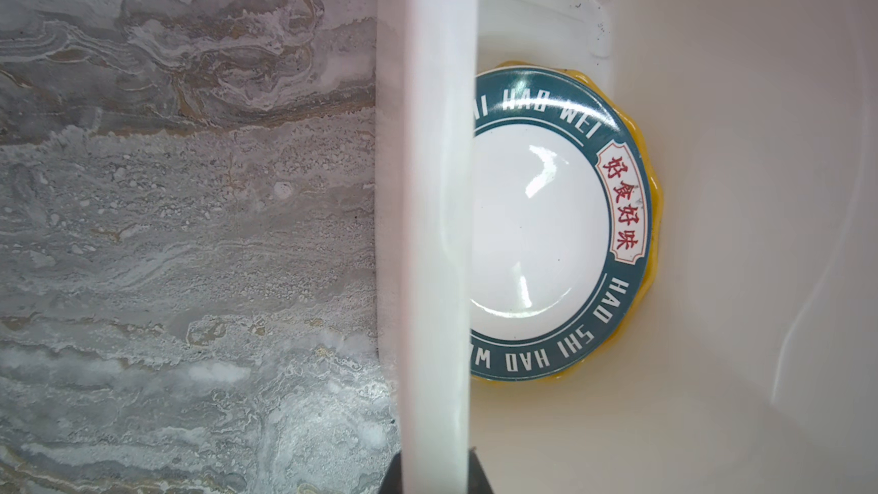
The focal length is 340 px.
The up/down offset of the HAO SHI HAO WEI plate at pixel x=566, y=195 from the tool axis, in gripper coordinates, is 2.9 cm up.
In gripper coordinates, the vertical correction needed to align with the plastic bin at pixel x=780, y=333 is 2.3 cm down.
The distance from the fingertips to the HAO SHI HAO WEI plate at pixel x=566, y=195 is 18.8 cm.
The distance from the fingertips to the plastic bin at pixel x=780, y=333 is 21.0 cm.
